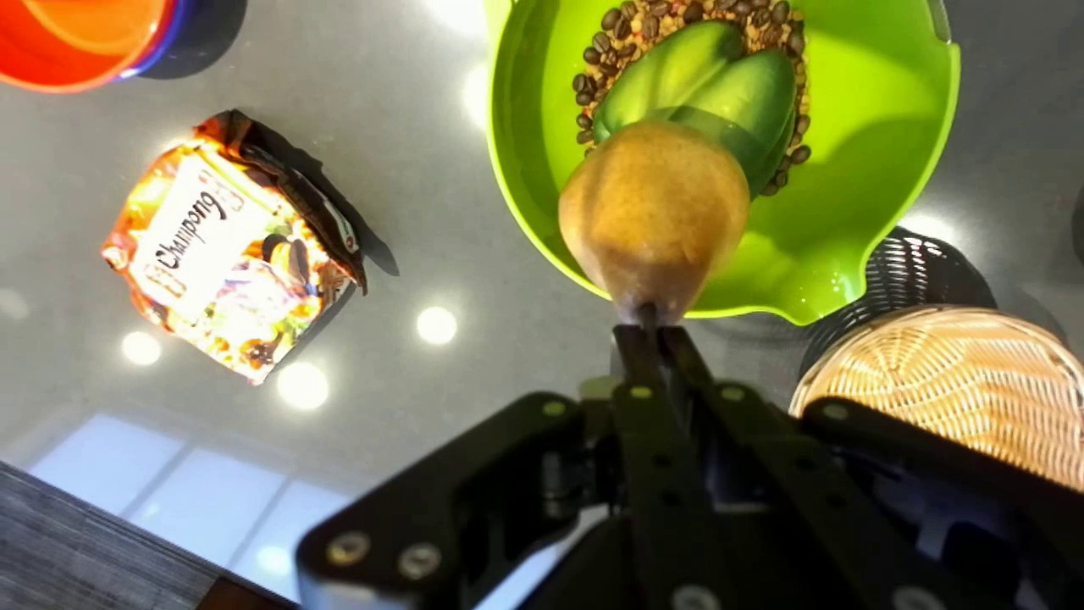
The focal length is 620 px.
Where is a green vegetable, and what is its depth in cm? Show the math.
Location: (745, 102)
Edge pixels: (626, 71), (792, 127)
Size in pixels = sqrt((792 - 626)^2 + (127 - 71)^2) = 175 px
Actual size: about 8.5 cm
Depth = focal length * actual size / size in pixels = 620 * 8.5 / 175 = 30.1 cm
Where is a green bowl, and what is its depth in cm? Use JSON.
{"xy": [885, 94], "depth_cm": 27.6}
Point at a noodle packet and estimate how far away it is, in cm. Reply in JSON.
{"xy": [238, 246], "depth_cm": 36.7}
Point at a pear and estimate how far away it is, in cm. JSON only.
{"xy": [656, 207], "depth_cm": 17.1}
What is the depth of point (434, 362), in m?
0.442
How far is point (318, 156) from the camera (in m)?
0.382
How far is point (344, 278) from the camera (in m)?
0.395
